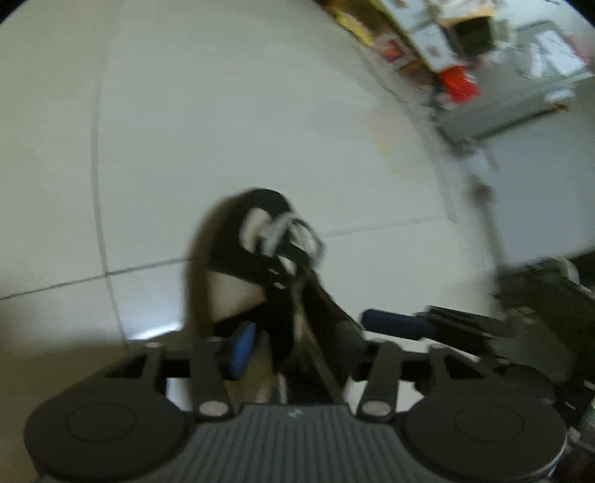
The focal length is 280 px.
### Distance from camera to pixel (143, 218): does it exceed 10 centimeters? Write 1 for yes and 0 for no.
1

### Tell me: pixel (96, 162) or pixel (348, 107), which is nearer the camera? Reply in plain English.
Looks like pixel (96, 162).

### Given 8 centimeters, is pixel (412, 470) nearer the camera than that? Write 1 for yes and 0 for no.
1

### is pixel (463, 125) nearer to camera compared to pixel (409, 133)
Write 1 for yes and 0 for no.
0

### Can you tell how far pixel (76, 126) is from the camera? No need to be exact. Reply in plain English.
Roughly 16 centimeters.

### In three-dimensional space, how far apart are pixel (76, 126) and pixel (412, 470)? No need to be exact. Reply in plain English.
28 centimeters

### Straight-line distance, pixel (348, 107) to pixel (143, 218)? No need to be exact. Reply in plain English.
I get 51 centimeters.

